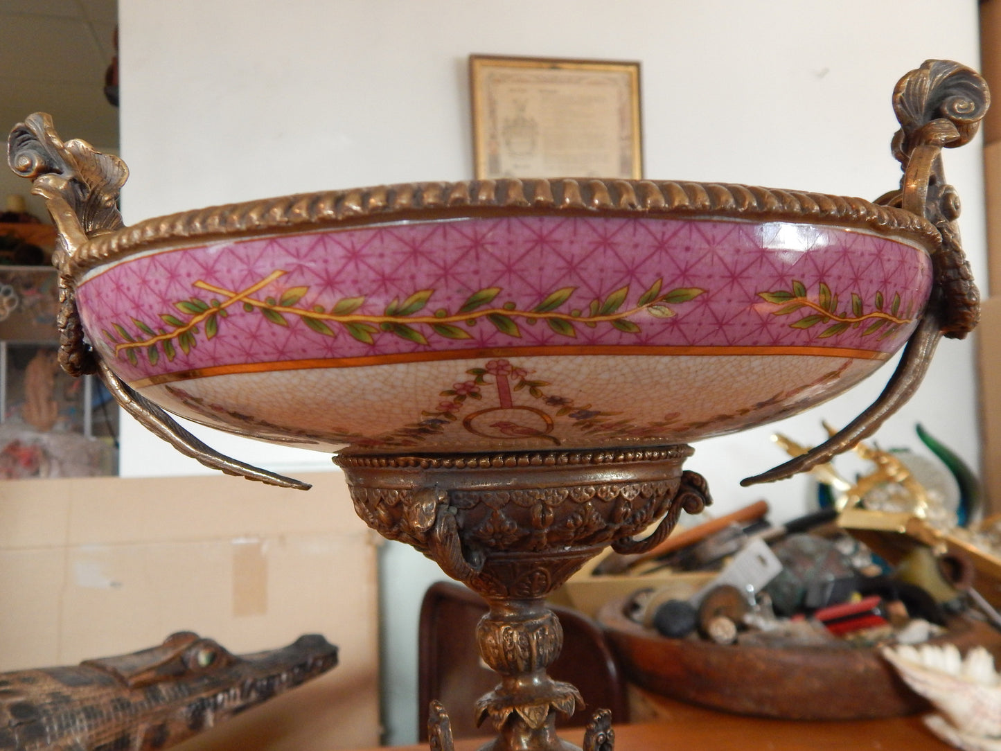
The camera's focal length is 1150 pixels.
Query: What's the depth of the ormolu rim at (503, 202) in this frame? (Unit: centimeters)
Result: 41.6 centimeters
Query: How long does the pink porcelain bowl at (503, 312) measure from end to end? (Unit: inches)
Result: 12.8 inches
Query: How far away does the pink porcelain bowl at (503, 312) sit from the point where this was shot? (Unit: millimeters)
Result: 425 millimeters
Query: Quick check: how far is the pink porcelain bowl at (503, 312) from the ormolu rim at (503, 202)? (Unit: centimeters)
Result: 4.0 centimeters
